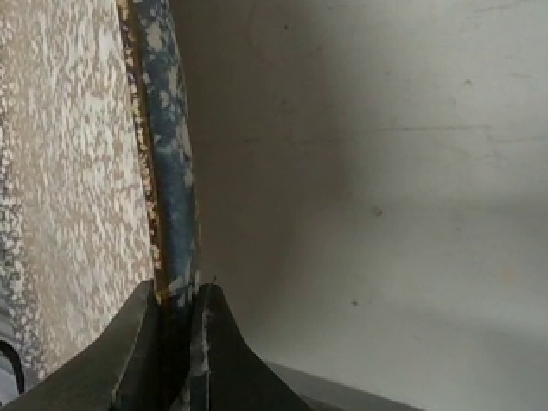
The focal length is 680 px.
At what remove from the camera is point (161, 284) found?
0.12m

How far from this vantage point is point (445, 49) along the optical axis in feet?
0.53

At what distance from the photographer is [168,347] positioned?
4.93 inches

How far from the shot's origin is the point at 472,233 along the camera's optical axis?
0.18 m

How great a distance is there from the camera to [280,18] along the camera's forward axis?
7.72 inches

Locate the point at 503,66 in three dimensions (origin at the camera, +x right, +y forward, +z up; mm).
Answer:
(50, 154, 30)

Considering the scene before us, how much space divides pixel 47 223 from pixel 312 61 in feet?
0.41

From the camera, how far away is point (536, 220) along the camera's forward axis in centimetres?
16.3

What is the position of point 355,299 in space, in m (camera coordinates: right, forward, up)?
(0.026, 0.221, -0.030)

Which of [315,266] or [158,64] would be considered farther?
[315,266]

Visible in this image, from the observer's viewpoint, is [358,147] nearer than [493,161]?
No

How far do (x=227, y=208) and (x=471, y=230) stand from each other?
0.10 meters

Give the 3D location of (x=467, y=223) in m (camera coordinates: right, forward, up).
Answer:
(0.049, 0.177, -0.005)

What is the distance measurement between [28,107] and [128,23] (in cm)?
14.3

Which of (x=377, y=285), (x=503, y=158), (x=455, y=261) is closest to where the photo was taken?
(x=503, y=158)

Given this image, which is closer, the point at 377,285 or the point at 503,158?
the point at 503,158

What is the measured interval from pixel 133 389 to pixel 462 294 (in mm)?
118

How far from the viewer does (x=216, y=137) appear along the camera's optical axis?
0.24 metres

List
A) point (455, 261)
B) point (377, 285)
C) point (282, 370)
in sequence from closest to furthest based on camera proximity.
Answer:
point (455, 261) < point (377, 285) < point (282, 370)

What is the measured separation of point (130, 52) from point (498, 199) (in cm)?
9.7

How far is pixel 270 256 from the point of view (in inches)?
9.64

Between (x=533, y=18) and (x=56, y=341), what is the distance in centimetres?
20.7

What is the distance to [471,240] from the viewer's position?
0.587ft
